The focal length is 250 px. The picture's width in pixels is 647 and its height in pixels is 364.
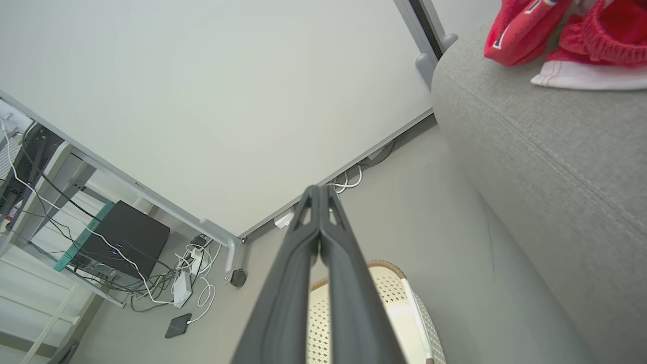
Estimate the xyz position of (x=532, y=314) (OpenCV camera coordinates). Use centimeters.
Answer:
(34.7, 22.2, 38.5)

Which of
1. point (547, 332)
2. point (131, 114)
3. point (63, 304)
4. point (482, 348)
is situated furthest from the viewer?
point (63, 304)

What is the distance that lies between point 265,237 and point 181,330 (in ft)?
1.763

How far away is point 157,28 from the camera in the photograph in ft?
1.909

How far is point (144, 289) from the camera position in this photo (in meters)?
1.614

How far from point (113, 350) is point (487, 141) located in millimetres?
2094

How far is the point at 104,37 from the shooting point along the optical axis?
58.2 cm

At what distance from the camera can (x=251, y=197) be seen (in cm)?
93.2

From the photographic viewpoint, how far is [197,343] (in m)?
0.923

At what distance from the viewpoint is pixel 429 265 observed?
550 millimetres

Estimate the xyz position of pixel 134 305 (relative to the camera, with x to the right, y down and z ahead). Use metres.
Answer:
(-1.241, 0.834, 1.578)

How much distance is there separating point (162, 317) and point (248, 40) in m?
1.379

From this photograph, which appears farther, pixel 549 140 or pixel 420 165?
pixel 420 165

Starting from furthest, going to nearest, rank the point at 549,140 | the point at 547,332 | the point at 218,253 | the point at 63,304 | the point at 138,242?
the point at 63,304 > the point at 138,242 > the point at 218,253 > the point at 547,332 > the point at 549,140

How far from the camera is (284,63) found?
653mm

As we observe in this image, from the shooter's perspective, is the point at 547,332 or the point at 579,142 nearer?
the point at 579,142

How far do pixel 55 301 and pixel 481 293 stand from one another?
3206 millimetres

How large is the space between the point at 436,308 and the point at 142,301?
181.6 centimetres

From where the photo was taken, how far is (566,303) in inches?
9.35

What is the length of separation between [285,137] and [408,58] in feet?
1.386

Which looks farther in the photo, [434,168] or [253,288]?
[253,288]

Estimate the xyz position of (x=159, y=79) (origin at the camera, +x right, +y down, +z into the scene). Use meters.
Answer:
(-0.438, -0.272, 0.654)

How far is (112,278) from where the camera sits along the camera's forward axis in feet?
5.358
